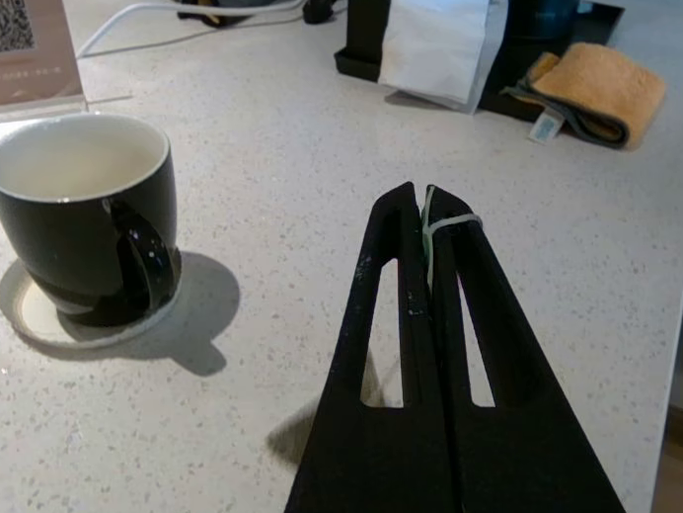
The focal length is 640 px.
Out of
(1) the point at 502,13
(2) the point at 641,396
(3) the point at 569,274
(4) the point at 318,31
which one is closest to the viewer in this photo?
(2) the point at 641,396

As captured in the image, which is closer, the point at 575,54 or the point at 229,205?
the point at 229,205

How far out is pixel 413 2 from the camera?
573mm

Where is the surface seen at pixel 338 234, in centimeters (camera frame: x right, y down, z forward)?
(-0.2, -1.5, 44.2)

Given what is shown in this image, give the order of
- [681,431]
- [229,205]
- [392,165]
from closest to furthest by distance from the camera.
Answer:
[229,205] → [392,165] → [681,431]

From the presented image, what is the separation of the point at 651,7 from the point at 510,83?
1.191 ft

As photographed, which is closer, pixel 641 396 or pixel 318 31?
pixel 641 396

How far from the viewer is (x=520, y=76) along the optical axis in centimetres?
64.0

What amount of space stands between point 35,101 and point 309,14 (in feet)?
1.081

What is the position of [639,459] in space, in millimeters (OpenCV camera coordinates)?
(147, 100, 312)

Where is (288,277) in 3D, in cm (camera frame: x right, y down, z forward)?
(-3.3, 1.3, 40.8)

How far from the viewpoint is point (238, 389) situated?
33.7 centimetres

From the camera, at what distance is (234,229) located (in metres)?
0.443

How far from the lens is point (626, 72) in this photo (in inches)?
24.19

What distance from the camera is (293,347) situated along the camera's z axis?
36.2 cm

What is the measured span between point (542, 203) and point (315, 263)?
7.28 inches

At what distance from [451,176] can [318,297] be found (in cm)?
17.4

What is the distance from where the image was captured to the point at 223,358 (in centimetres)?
35.4

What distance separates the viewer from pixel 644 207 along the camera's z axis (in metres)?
0.478

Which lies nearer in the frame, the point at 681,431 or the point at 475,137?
the point at 475,137

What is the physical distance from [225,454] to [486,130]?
37.6 cm

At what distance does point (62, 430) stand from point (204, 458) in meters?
0.072

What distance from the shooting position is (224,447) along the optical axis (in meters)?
0.310
